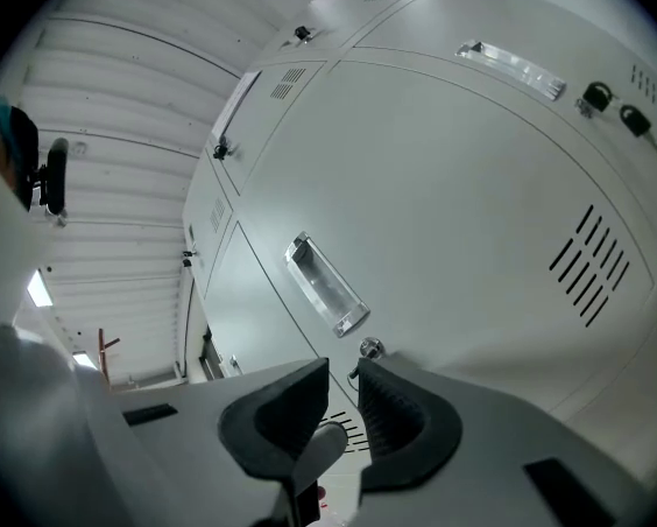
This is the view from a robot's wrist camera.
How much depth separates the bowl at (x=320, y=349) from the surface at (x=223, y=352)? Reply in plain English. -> No bowl in view, so I can't say.
Distance from camera to the surface at (x=460, y=329): does it exceed 20 centimeters? Return a boolean. -> False
is there a locker door here
Return a boolean. -> True
Please determine whether the surface at (x=482, y=189) is closer to the camera than the surface at (x=219, y=174). Return a boolean. -> True
